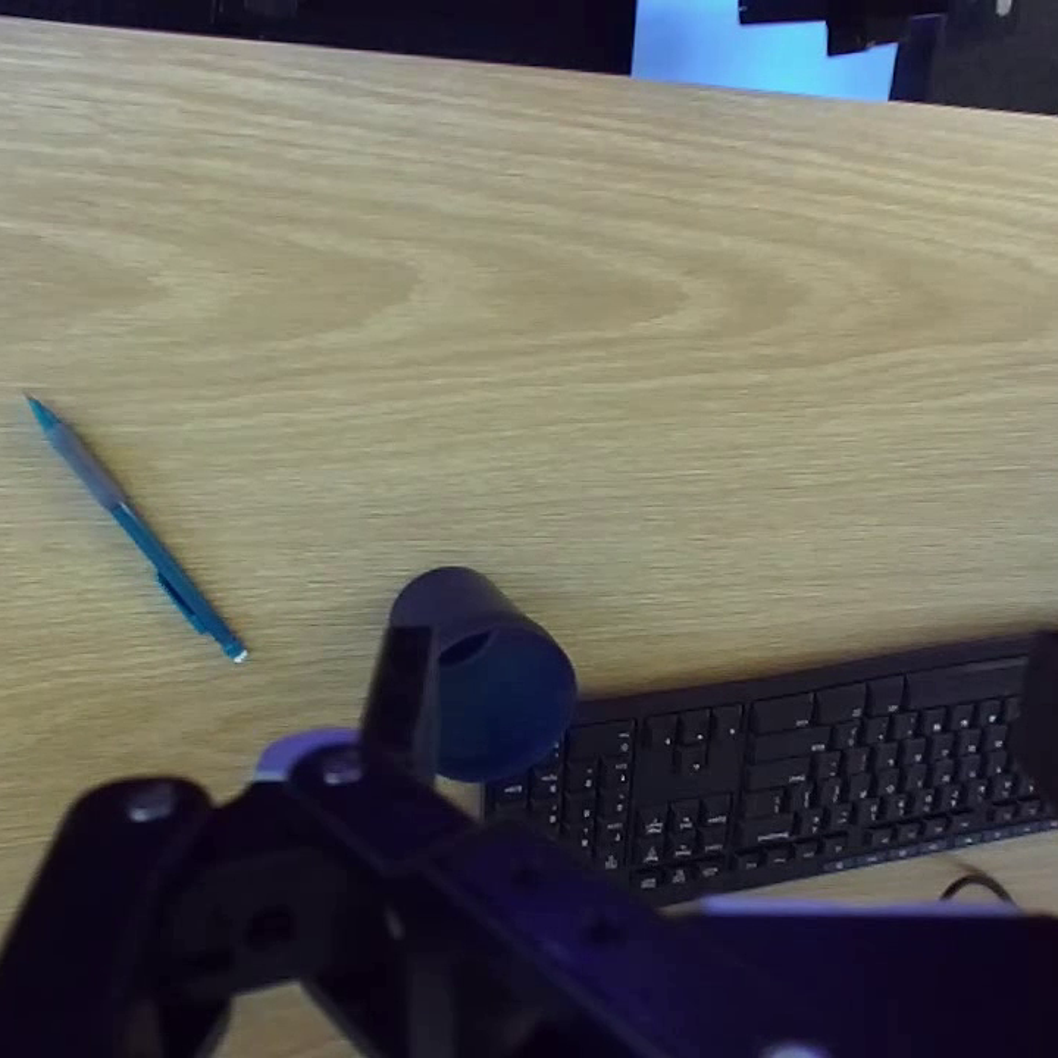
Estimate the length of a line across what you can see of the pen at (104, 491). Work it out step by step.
Real size ≈ 14.4 cm
Edges: (29, 394), (238, 662)
Size in the image = √((238 - 29)² + (662 - 394)²) = 340 px
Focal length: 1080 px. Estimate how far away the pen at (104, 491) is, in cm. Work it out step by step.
Depth = focal length · real size / size in the image = 1080 · 14.4 / 340 = 45.7 cm
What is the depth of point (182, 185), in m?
0.409
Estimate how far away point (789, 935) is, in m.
0.093
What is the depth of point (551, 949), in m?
0.082
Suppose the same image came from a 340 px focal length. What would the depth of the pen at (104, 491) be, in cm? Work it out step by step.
Depth = focal length · real size / size in the image = 340 · 14.4 / 340 = 14.4 cm
